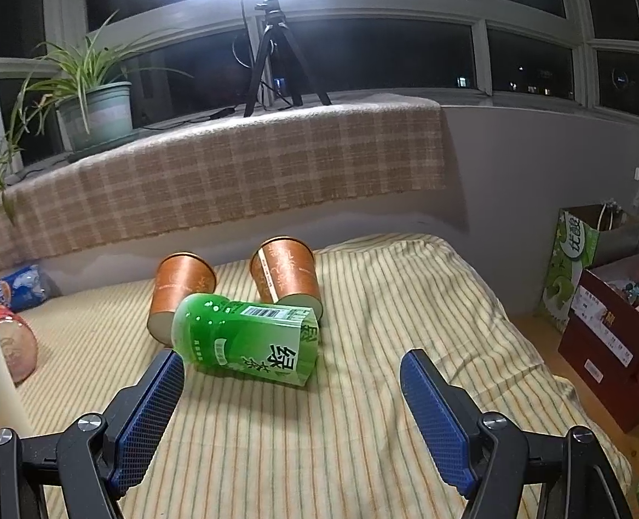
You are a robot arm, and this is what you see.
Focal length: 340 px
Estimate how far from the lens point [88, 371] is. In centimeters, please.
~27.9 cm

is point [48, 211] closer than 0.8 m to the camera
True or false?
True

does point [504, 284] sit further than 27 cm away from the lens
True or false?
True

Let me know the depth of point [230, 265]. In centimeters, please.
~45.8 cm

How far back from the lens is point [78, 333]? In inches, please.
~13.3 in

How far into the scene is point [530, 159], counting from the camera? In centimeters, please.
~48.0 cm

